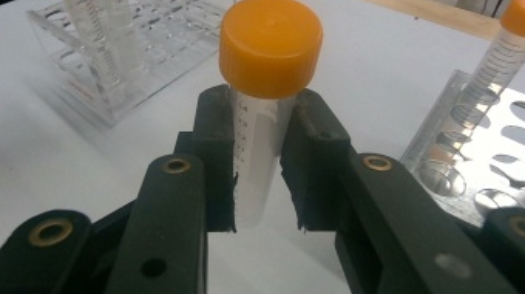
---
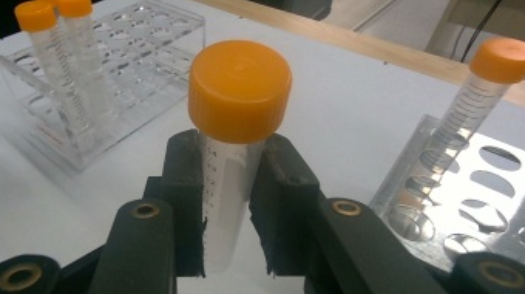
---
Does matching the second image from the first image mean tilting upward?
yes
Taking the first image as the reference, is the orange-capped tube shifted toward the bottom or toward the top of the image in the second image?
toward the bottom
